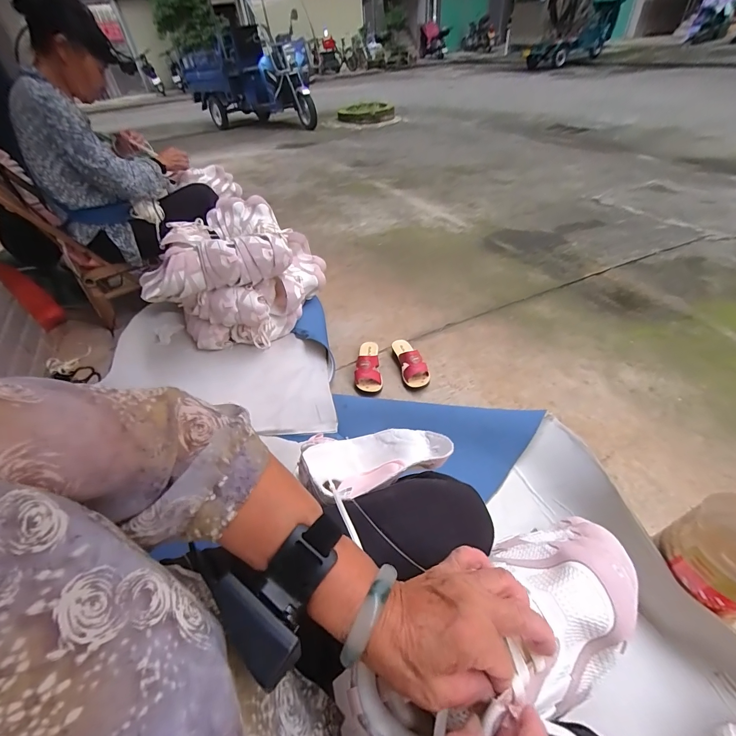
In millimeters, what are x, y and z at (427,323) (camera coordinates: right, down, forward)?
(228, -170, 1342)

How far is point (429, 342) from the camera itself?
1282 mm

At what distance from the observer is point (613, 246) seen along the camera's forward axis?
183.6 cm

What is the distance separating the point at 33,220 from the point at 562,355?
1.787 meters

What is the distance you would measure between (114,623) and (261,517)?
0.296ft

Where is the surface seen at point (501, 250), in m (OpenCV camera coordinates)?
(0.688, -0.602, 1.815)

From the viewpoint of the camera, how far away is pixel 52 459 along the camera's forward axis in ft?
0.597

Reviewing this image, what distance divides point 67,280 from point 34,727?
1.808 meters

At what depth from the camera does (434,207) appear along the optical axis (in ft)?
7.347

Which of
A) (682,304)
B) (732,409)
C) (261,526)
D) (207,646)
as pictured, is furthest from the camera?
(682,304)

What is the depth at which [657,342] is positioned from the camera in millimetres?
1248

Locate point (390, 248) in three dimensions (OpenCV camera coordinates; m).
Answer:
(0.114, -0.611, 1.797)

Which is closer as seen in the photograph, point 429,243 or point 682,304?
point 682,304

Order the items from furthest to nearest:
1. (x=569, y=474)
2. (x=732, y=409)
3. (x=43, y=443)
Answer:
(x=732, y=409), (x=569, y=474), (x=43, y=443)

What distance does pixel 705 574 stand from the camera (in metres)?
0.546

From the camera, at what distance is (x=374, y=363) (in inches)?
44.17

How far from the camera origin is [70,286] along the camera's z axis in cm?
147.8

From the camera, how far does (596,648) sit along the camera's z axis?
0.911 ft

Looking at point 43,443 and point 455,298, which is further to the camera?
point 455,298

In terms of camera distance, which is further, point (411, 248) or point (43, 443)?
point (411, 248)

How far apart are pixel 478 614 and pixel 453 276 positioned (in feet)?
4.856

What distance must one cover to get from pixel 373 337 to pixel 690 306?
1.282 meters

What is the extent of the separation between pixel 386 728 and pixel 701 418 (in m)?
1.234
